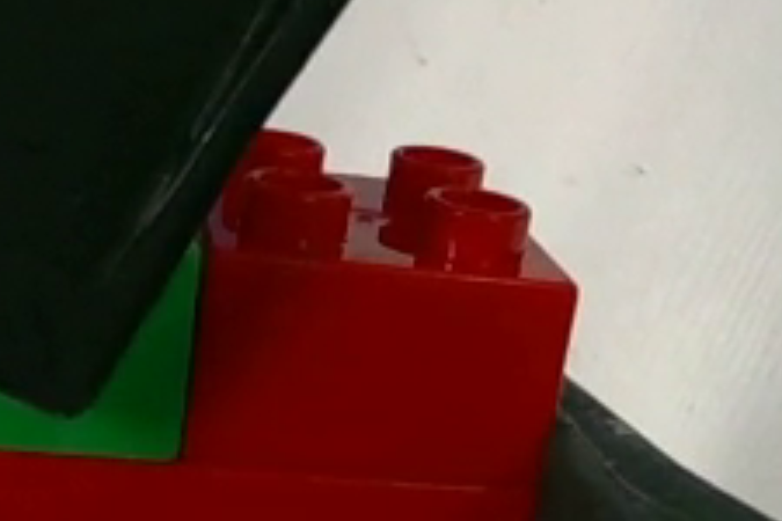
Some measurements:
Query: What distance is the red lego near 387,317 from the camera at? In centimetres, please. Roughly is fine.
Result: 11cm.
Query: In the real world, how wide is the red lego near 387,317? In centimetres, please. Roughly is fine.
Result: 3cm.
